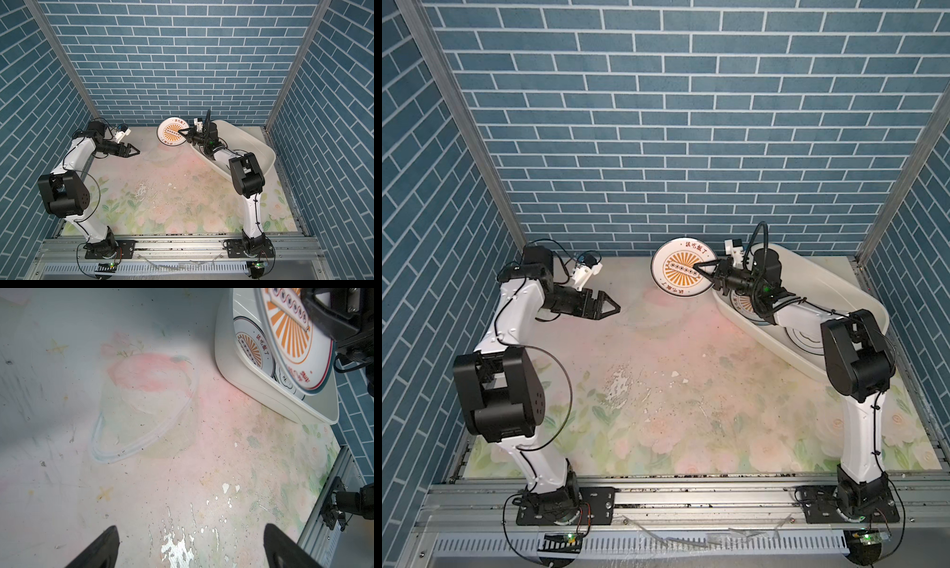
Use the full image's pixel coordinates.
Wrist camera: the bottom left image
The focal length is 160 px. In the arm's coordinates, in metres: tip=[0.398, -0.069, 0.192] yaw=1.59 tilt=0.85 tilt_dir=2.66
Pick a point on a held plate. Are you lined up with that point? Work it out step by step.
Held plate: at (295, 341)
Spot straight below the gripper: (137, 498)
Error right in the picture ≈ 0.109 m
Error up in the picture ≈ 0.155 m
Picture right, in the arm's axes = (cos(yaw), sin(yaw)) = (cos(1.59), sin(1.59)) = (-0.019, 1.000)
Picture up, in the arm's axes = (-sin(yaw), cos(yaw)) = (-1.000, -0.019)
Move = error right × picture right + error up × picture up = 0.109 × (-0.019, 1.000) + 0.155 × (-1.000, -0.019) = (-0.157, 0.106) m
Target = tip + move = (0.398, -0.069) + (-0.157, 0.106) = (0.241, 0.037) m
Distance to move = √((-0.157)² + 0.106²) = 0.189 m
Lined up (within 0.02 m)? 0.189 ≥ 0.02, so no
